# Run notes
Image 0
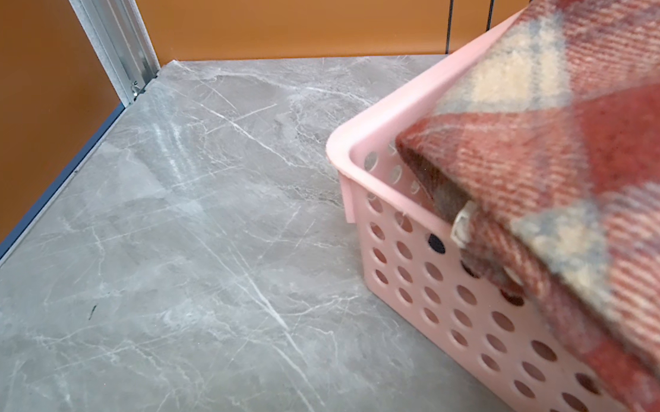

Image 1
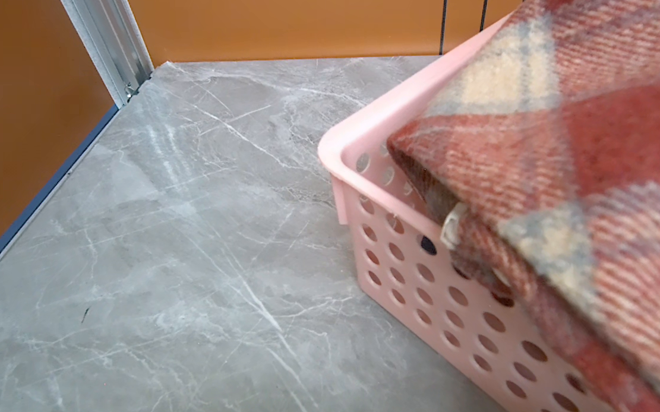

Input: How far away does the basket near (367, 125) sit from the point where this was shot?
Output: 17 cm
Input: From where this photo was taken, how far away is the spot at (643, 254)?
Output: 7 cm
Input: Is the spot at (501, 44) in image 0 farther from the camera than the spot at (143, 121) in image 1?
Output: Nope
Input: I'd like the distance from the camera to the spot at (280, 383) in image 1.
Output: 18 cm
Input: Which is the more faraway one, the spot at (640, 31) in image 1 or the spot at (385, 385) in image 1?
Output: The spot at (385, 385) in image 1
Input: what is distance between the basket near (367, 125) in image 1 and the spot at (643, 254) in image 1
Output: 12 cm
